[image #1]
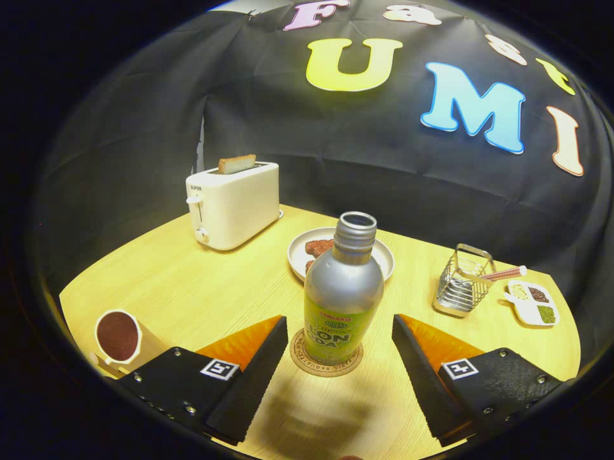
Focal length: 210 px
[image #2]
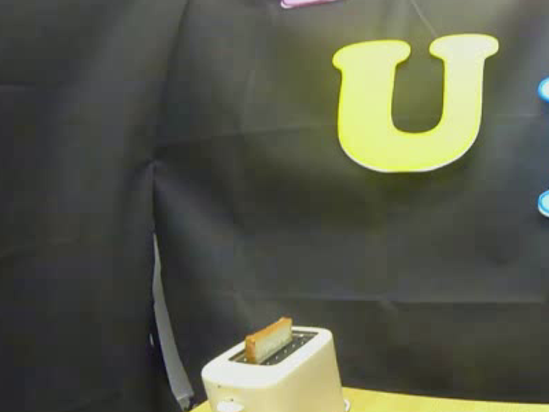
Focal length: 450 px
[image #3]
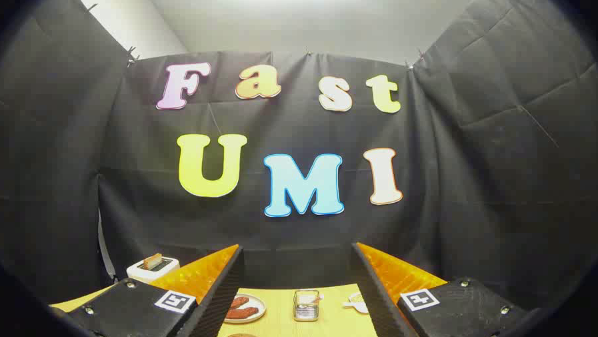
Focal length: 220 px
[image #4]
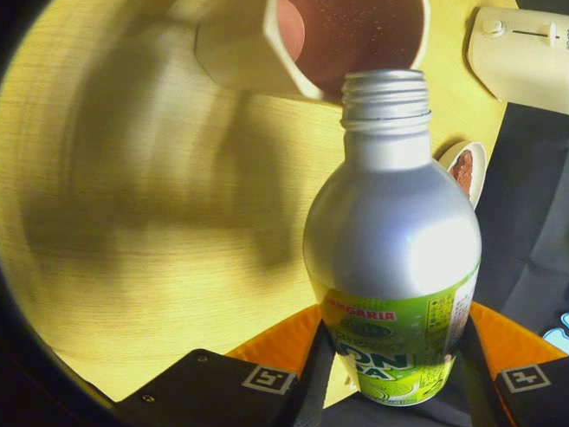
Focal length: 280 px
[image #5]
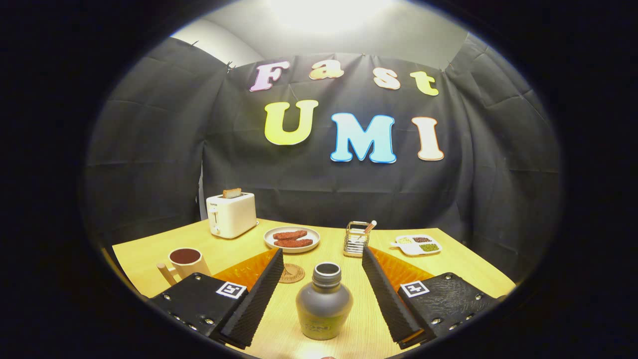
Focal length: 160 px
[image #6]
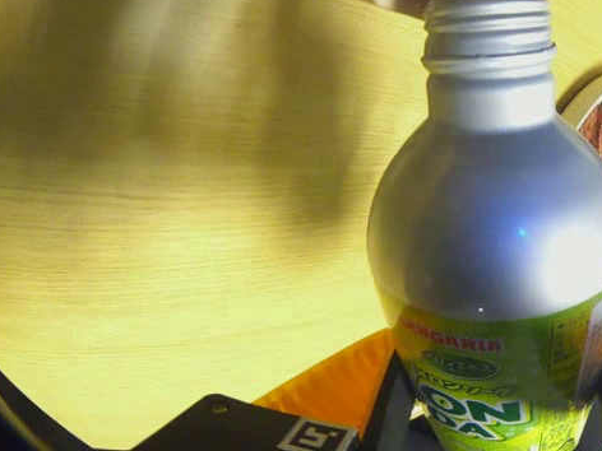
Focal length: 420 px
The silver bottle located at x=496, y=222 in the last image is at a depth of 0.07 metres.
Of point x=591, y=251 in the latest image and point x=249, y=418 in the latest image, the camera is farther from point x=249, y=418 in the latest image.
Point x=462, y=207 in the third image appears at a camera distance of 0.68 metres.
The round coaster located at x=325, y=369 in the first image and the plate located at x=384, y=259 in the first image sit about 0.25 metres from each other.
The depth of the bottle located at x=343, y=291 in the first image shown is 0.12 metres.
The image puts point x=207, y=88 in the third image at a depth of 1.02 metres.
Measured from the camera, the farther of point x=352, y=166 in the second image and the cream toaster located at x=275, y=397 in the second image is point x=352, y=166 in the second image.
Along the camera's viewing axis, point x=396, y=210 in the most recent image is 0.09 metres out.
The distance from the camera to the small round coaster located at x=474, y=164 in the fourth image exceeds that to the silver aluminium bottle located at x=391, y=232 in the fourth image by 0.32 metres.
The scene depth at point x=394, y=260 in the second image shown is 0.82 metres.
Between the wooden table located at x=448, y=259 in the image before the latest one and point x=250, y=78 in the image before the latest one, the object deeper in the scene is point x=250, y=78 in the image before the latest one.
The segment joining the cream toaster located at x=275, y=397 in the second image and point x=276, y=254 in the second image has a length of 0.49 metres.
